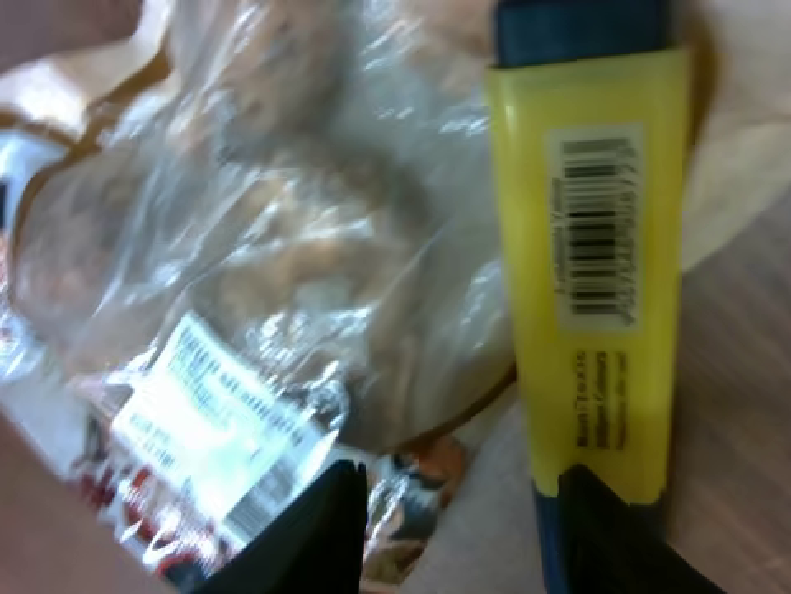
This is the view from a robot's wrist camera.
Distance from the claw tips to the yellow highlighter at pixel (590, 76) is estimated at 0.070 m.
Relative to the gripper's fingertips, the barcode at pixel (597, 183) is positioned 0.019 m right, 0.053 m up and 0.006 m forward.
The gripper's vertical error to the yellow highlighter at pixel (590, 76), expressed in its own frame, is 0.068 m up.
